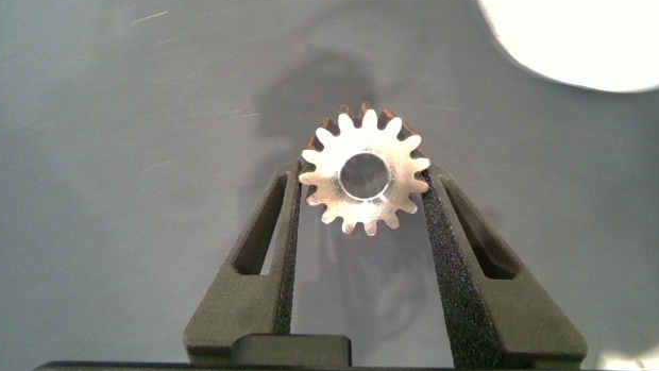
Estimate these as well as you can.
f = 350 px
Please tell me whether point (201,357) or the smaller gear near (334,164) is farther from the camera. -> the smaller gear near (334,164)
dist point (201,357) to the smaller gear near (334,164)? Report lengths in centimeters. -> 6.3 cm
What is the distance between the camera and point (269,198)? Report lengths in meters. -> 0.098 m
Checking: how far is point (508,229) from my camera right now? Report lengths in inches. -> 8.0 in
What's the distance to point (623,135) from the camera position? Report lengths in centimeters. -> 19.2 cm
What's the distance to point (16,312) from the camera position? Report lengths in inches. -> 7.7 in
